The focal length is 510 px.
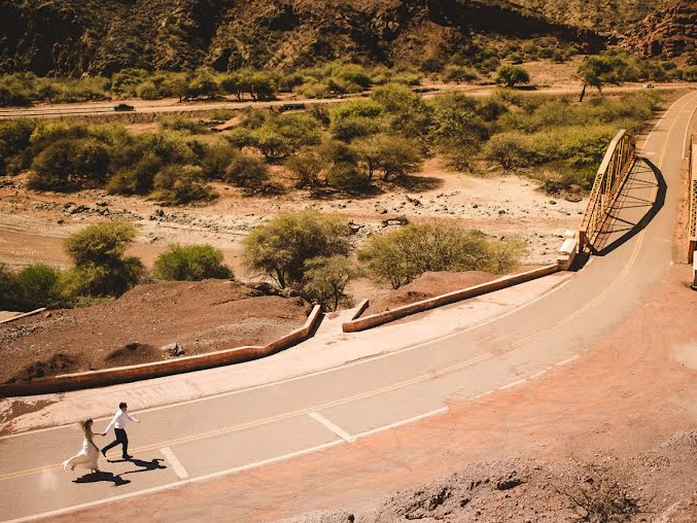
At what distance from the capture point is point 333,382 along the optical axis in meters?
14.2

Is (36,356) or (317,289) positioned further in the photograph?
(317,289)

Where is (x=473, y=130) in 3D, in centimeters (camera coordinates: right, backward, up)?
(1334, -5294, 1404)

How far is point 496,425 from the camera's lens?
11.6m

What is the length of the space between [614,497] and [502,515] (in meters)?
1.84

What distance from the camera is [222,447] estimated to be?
11.7 meters

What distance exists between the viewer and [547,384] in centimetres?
1331

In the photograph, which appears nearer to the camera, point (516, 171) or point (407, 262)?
point (407, 262)

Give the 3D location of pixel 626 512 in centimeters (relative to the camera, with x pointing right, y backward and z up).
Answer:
(440, -780, -396)

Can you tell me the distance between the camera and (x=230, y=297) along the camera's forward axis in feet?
67.4

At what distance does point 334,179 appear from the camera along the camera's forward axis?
44.3 m

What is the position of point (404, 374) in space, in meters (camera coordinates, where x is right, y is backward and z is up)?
(1.59, -14.32, -3.17)

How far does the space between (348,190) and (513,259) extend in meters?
21.3

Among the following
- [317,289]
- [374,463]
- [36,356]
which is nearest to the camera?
[374,463]

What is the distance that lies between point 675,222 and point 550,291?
12.8 m

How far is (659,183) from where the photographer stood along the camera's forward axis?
32898mm

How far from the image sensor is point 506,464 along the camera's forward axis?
950 centimetres

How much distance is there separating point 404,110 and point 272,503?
53.6 meters

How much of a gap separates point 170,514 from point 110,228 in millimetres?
23738

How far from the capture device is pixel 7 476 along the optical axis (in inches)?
433

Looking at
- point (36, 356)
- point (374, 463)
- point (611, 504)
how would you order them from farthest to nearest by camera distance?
point (36, 356)
point (374, 463)
point (611, 504)

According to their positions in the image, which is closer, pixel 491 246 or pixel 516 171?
pixel 491 246

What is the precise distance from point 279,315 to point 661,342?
12.7 meters
